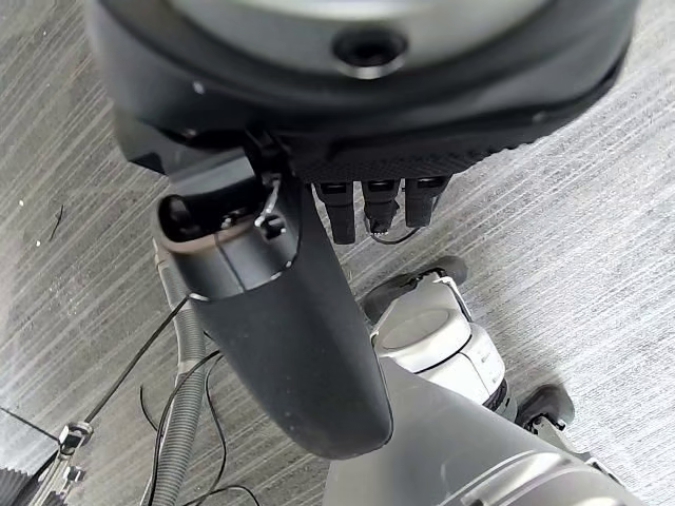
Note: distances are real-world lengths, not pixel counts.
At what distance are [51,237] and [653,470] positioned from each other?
4.320 feet

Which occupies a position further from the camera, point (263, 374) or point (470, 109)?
point (263, 374)

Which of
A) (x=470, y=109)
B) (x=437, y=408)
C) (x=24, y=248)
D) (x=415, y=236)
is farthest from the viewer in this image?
(x=24, y=248)

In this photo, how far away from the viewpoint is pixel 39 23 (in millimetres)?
733

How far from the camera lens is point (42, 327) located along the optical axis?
0.776 metres

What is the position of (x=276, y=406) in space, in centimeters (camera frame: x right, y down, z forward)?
(-1.4, 3.5, 7.7)

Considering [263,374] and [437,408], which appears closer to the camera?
[263,374]

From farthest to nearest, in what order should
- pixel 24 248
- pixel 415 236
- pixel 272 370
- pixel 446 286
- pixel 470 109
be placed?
pixel 24 248
pixel 415 236
pixel 446 286
pixel 272 370
pixel 470 109

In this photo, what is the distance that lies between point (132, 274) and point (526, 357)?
81.6 cm

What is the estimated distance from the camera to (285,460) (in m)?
0.656

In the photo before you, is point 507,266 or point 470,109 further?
point 507,266

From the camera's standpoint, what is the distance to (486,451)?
0.102m

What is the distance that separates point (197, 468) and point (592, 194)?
94.5cm

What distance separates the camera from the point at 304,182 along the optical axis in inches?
2.62

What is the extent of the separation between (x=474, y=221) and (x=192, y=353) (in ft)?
2.020

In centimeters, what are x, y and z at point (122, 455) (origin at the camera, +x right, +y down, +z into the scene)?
(-50.2, 45.4, 74.3)

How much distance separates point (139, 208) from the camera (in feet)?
2.277

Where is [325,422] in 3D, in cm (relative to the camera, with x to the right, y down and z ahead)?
(-0.3, 4.1, 8.1)

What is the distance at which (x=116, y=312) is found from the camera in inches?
28.47

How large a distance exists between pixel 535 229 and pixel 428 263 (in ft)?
0.597

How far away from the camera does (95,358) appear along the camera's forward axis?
74.4cm

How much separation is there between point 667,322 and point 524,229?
271 mm

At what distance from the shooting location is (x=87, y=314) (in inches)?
29.22
